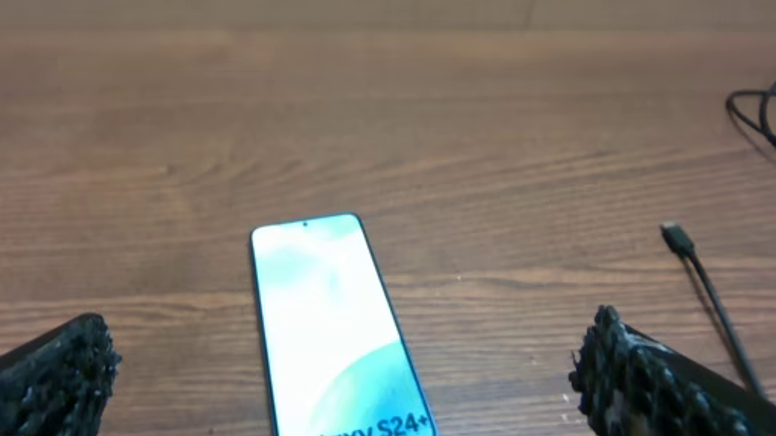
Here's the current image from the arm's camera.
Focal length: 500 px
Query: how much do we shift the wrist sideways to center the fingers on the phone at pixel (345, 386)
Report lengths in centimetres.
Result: Seen from the wrist camera, the phone is offset from the fingertips by 0.4 cm left.
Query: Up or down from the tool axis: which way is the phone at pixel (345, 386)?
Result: In the gripper's own frame, pointing straight at the phone at pixel (345, 386) requires the gripper to move down.
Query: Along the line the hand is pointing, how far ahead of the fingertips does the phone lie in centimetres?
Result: Along the gripper's pointing direction, the phone lies ahead of the fingertips by 10.6 cm.
